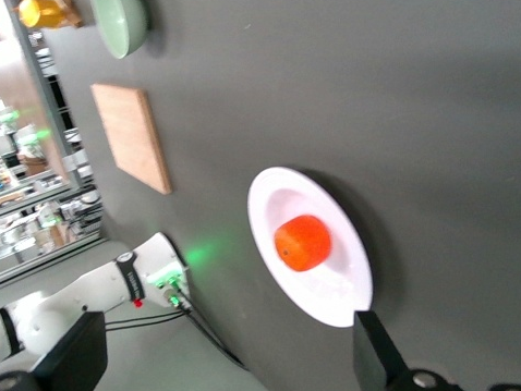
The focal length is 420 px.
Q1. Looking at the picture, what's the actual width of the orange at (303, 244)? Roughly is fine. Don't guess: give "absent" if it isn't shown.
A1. 3 in

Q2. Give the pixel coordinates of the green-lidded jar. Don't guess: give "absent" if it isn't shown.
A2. absent

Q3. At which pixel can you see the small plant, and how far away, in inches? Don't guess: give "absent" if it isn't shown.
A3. absent

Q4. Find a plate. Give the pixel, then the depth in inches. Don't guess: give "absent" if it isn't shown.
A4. (334, 300), 21 in

